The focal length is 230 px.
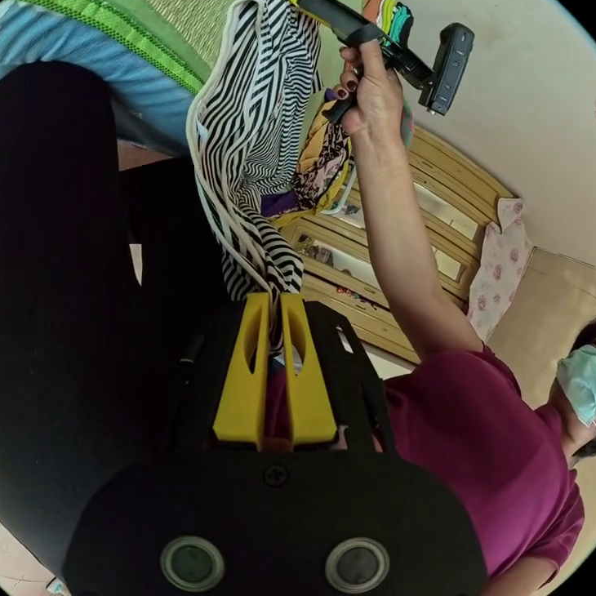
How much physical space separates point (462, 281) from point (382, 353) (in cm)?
76.1

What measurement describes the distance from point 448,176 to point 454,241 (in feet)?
1.37

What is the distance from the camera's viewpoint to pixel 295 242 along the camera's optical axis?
1.48 metres

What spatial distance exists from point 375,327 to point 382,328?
0.152ft

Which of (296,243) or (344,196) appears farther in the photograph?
(296,243)

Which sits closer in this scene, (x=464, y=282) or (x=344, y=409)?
(x=344, y=409)

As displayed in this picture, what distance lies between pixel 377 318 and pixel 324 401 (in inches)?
59.91

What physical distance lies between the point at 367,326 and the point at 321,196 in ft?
3.41

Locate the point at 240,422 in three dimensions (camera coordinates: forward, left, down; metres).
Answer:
(0.062, 0.017, 0.038)

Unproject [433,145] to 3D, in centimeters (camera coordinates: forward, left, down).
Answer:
(110.0, -86.3, -93.5)

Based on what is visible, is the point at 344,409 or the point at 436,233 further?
the point at 436,233

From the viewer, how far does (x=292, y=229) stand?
144.7 cm

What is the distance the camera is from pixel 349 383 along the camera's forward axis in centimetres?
7.7

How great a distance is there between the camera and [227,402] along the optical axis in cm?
6.7

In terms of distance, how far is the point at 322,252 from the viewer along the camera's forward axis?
148.3 cm

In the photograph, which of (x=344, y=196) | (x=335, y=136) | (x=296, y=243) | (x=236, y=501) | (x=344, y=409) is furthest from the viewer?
(x=296, y=243)

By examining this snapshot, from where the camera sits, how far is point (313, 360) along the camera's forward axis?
0.08 m

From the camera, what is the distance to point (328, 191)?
0.72 metres

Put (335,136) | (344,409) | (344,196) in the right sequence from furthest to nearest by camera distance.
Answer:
(344,196)
(335,136)
(344,409)

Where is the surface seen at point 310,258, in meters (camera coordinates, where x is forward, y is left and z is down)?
(1.480, -0.084, -0.258)

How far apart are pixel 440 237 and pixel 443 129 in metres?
0.69

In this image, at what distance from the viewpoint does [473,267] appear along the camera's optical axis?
131.3 cm

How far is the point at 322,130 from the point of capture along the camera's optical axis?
0.55m
